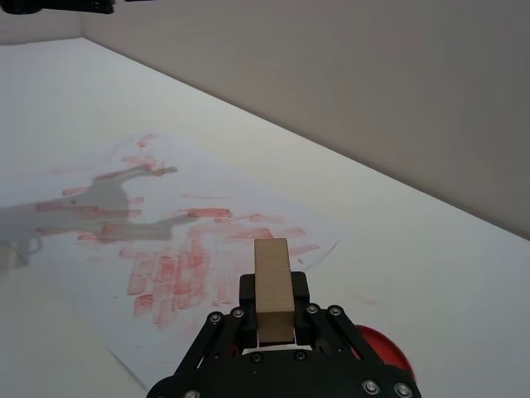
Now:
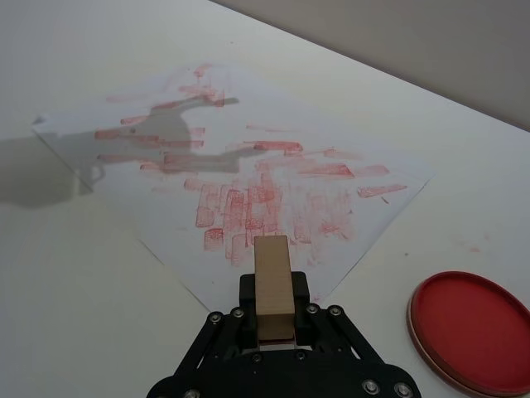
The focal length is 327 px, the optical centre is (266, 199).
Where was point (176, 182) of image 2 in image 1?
[112, 251]
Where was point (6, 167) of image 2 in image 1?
out of view
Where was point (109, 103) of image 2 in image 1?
[52, 174]
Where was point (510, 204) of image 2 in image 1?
[404, 258]
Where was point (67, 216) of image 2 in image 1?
[0, 291]
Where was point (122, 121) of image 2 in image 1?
[63, 192]
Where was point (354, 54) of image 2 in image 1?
[284, 123]
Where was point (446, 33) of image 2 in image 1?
[353, 111]
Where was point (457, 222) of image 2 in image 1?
[359, 277]
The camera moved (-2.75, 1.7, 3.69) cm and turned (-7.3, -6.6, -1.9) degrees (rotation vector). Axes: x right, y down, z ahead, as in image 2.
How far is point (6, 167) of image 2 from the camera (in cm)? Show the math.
Match in image 1: out of view, so can't triangulate
Depth ≈ 24.5 cm
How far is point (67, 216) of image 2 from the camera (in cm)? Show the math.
Match in image 1: (0, 291)
Lens distortion: small
Without the rotation = (0, 291) rotated by (7.3, 6.6, 1.9) degrees = (61, 235)
Disparity in y = 235 - 216 = 19 px
Pixels from centre = 235 - 199 = 36 px
Depth = (focal length × move down - pixels from centre × move ahead) / disparity = (327 × 1.7 - 36 × 3.69) / 19 = (555.9 - 132.84) / 19 = 423.06 / 19 = 22.3 cm
